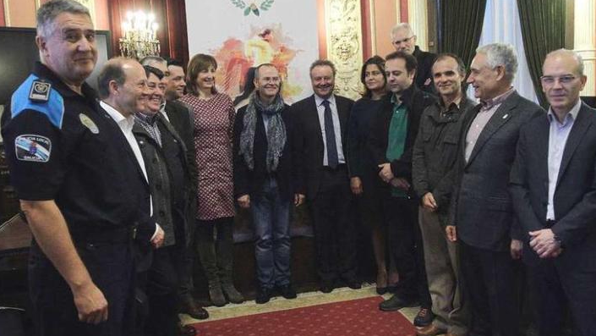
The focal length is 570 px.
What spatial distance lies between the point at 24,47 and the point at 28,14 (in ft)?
2.18

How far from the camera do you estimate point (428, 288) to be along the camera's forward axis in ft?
10.6

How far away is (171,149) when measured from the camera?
2.91 m

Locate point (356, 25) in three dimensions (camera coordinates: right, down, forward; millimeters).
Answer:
(667, -1622, 6463)

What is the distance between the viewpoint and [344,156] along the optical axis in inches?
147

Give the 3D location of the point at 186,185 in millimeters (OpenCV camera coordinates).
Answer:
(-609, 97, 3146)

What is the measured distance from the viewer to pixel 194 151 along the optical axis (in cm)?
337

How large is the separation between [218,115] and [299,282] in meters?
1.34

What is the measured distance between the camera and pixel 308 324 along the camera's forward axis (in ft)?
10.8

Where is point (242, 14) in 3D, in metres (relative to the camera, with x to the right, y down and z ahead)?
(-0.53, -1.46, 5.46)

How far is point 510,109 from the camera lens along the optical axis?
237cm

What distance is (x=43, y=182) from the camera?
4.89 feet

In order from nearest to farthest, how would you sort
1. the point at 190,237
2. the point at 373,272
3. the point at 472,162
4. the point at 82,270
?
1. the point at 82,270
2. the point at 472,162
3. the point at 190,237
4. the point at 373,272

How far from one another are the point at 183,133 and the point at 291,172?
0.75 meters

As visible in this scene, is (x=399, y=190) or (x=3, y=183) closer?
(x=399, y=190)

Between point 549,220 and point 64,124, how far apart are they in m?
1.69

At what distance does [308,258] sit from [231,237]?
63 centimetres

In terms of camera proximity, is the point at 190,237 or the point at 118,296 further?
the point at 190,237

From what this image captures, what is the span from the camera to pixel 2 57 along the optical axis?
16.9ft

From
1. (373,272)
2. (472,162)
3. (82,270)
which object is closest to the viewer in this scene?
(82,270)

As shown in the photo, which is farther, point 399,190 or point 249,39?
point 249,39

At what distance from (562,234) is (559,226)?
30 mm

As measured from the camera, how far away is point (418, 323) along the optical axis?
318cm
